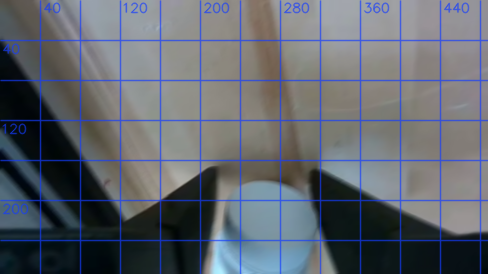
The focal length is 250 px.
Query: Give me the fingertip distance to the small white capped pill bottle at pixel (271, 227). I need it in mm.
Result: approximately 26 millimeters
